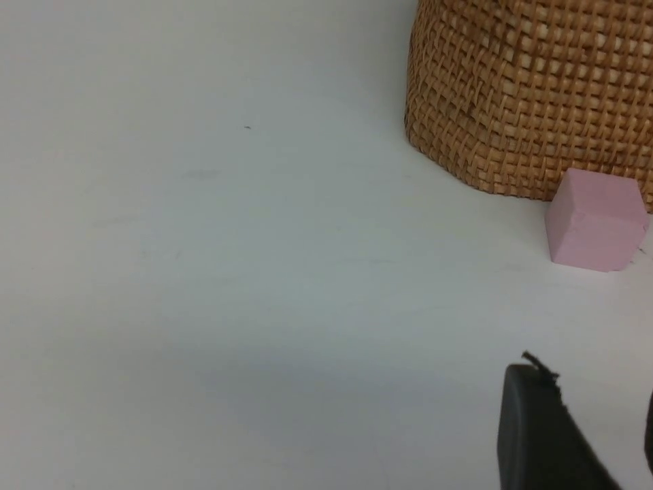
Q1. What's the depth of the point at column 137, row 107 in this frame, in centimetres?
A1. 36.5

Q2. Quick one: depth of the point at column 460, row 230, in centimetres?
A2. 31.1

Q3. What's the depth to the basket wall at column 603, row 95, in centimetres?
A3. 28.6

